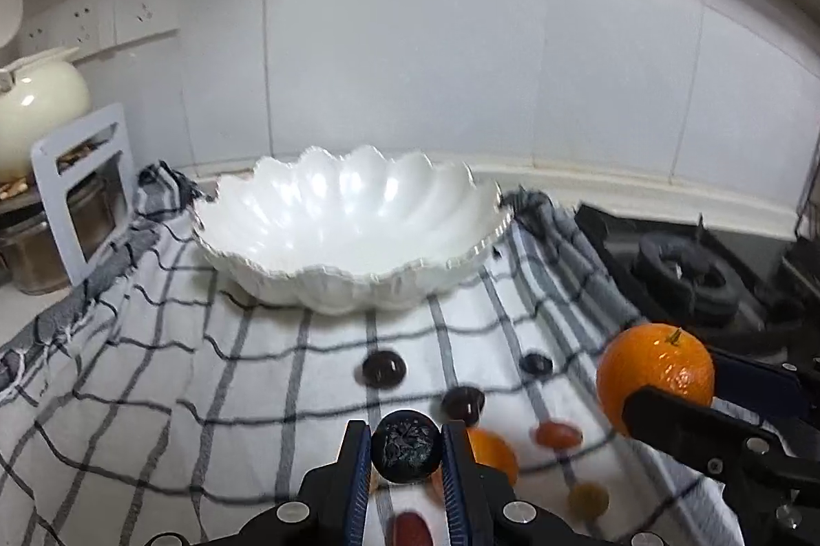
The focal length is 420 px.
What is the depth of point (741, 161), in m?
0.53
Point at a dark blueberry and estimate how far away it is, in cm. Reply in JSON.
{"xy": [407, 448], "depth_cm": 11.6}
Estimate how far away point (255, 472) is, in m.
0.22
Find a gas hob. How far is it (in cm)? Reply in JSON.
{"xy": [686, 271], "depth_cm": 33.0}
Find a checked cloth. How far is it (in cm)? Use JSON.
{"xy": [135, 408], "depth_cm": 24.5}
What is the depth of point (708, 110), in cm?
47.1
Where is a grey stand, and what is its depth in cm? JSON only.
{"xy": [87, 188], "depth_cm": 34.4}
